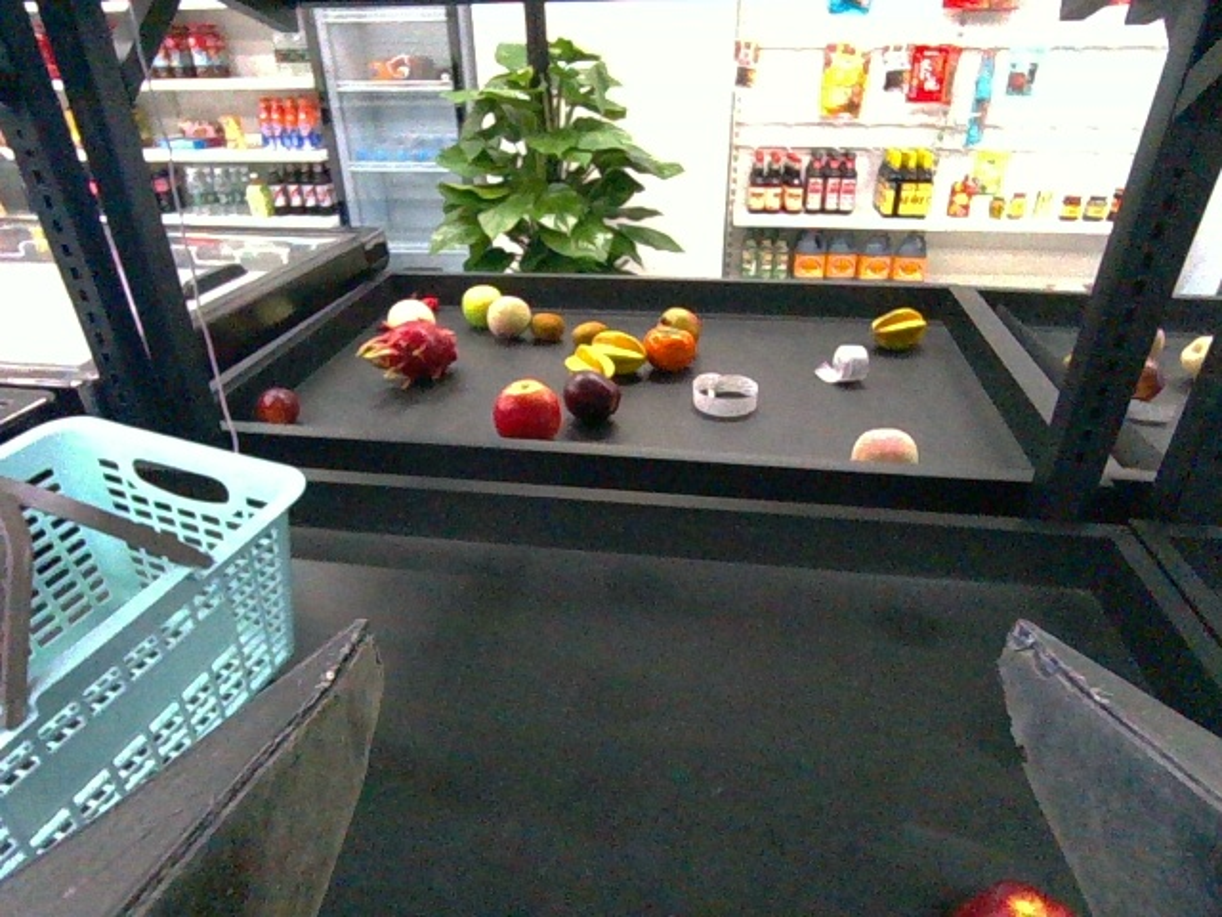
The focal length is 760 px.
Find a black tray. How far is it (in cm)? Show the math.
Location: (951, 392)
Edge pixels: (256, 356), (1031, 404)
Apparent size = sqrt((1031 - 256)^2 + (404 - 356)^2) = 776 px
Real size ≈ 116.4 cm
Depth = focal length * real size / apparent size = 760 * 116.4 / 776 = 114.0 cm
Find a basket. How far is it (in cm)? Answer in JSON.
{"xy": [180, 677], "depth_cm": 53.3}
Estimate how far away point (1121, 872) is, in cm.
7.9
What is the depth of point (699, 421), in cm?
113.8
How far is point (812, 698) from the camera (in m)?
0.669
